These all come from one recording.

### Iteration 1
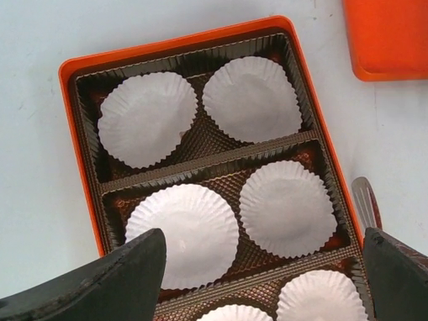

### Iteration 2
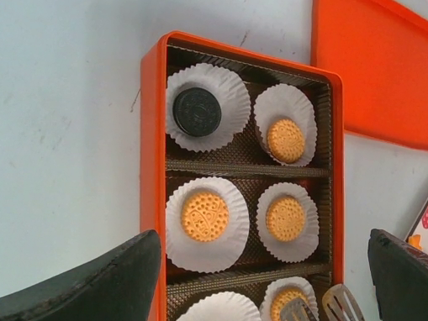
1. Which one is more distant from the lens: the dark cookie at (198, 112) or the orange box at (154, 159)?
dark cookie
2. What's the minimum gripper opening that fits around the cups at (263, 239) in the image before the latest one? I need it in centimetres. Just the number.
8.2
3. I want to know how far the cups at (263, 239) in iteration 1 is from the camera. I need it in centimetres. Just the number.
31.6
